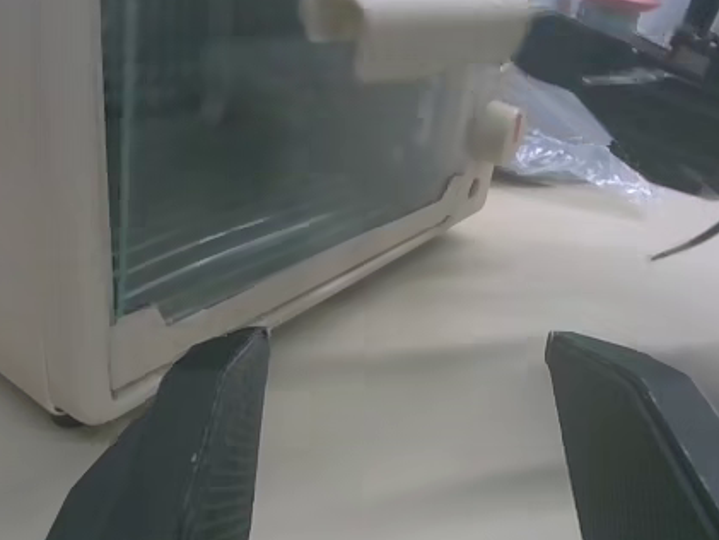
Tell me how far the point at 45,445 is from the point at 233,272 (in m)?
0.092

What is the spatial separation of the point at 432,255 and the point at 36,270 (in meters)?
0.236

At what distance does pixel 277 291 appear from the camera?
287 mm

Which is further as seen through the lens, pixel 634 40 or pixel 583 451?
pixel 634 40

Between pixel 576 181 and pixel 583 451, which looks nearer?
pixel 583 451

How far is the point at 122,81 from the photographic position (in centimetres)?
18.8

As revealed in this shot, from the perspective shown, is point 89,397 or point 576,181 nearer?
point 89,397

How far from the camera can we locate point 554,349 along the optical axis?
0.325ft

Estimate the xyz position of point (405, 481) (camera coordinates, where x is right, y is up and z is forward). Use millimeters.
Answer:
(17, -77, 242)

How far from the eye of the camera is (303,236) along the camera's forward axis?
0.298 meters

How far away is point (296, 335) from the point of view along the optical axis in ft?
1.011

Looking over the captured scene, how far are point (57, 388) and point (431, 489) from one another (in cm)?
13.4

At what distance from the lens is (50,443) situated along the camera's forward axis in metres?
0.232

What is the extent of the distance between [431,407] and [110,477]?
225mm

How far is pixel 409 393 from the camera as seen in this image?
0.934ft

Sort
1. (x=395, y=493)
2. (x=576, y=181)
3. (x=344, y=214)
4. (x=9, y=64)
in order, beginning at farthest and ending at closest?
(x=576, y=181)
(x=344, y=214)
(x=395, y=493)
(x=9, y=64)

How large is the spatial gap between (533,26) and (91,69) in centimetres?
18.3

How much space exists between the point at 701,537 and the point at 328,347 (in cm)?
24.9

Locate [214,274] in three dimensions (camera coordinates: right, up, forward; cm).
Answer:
(-5.5, -0.2, 25.7)

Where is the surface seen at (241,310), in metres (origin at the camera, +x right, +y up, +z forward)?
(-0.047, -0.016, 0.271)

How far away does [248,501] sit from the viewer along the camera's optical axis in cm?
8.1

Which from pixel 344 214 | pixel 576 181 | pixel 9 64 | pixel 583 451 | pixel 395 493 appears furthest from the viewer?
pixel 576 181

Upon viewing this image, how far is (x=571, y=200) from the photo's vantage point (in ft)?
1.640
